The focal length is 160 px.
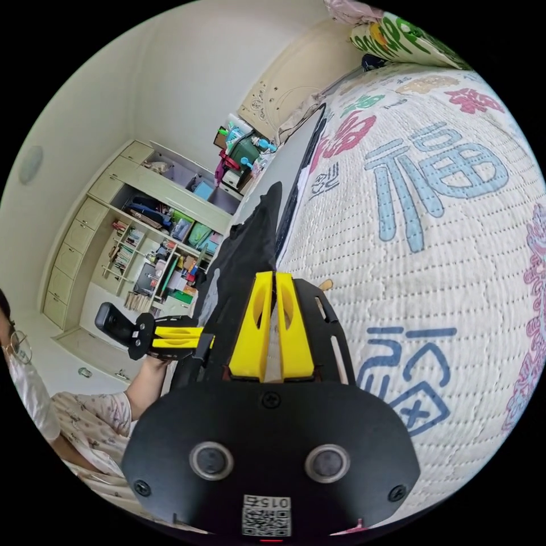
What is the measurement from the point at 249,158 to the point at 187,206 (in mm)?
1697

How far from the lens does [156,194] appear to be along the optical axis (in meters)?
2.473

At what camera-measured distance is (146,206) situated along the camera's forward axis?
252.2cm

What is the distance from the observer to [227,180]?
238.1 centimetres

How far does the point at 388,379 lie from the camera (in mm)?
76

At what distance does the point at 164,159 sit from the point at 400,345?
462.1cm

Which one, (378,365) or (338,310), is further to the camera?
(338,310)

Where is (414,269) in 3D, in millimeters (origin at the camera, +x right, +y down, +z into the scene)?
(105, -5, 90)

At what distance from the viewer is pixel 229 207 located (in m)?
3.633

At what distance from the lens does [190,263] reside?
3018 millimetres

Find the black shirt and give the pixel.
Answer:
(250,244)

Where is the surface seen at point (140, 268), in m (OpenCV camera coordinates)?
(-2.931, -0.193, 2.822)

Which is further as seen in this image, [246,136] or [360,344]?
[246,136]

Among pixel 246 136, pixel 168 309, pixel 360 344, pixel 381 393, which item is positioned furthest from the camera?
pixel 168 309

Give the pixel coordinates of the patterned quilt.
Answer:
[426,227]

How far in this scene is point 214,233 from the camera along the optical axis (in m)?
3.281

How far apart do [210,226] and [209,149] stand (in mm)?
1577

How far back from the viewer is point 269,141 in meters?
1.499

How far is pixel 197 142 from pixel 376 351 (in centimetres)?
369.4
